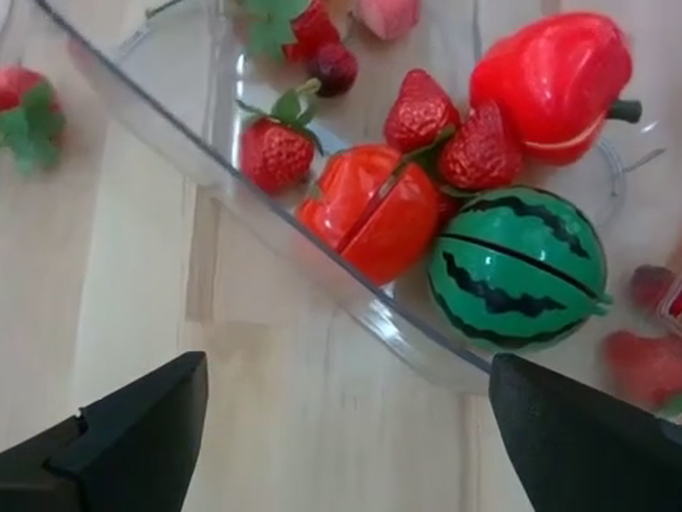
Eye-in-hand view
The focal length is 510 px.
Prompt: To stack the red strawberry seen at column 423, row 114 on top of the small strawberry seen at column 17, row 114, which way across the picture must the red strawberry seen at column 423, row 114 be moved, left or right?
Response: Left

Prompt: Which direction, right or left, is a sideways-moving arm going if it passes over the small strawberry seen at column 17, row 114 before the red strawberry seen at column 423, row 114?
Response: Right

